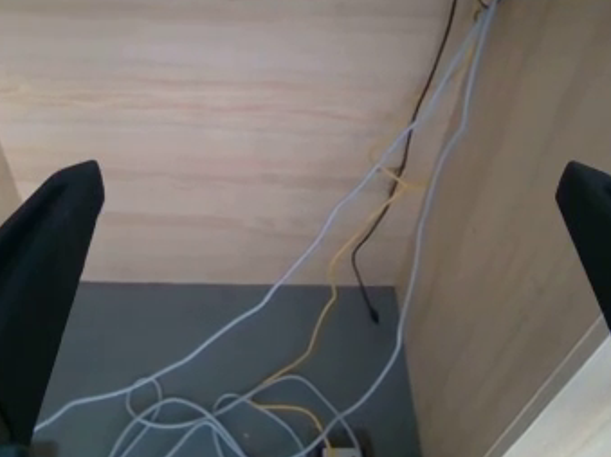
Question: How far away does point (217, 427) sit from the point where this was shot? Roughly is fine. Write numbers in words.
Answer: One thousand one hundred sixteen millimetres.

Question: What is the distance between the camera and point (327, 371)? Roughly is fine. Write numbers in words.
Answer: One thousand two hundred two millimetres.

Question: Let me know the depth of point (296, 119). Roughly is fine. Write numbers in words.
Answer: Nine hundred ninety millimetres.

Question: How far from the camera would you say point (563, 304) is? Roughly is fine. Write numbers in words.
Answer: Six hundred sixty millimetres.

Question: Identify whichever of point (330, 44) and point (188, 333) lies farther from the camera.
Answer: Point (188, 333).

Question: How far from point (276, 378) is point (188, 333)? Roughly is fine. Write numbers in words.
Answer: Two hundred millimetres.

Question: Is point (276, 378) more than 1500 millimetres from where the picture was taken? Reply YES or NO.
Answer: NO.

